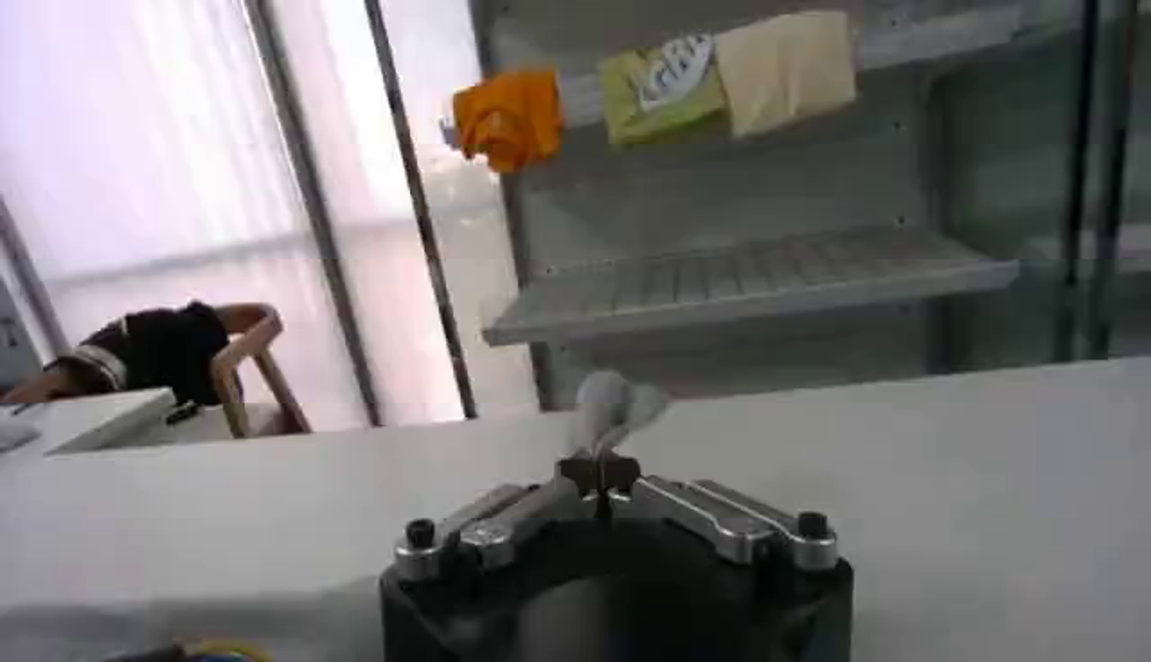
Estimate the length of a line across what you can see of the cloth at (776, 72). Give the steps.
Physical size ≈ 18.9 cm
Edge pixels: (723, 85), (852, 56)
Apparent size = √((852 - 723)² + (85 - 56)²) = 132 px
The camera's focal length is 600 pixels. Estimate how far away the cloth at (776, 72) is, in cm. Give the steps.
Distance = focal length × physical size / apparent size = 600 × 18.9 / 132 = 85.9 cm
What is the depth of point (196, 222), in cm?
190.9
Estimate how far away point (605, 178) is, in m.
1.357
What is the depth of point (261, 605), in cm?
35.7
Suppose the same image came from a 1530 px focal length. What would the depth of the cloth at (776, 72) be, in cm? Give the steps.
Distance = focal length × physical size / apparent size = 1530 × 18.9 / 132 = 219.1 cm
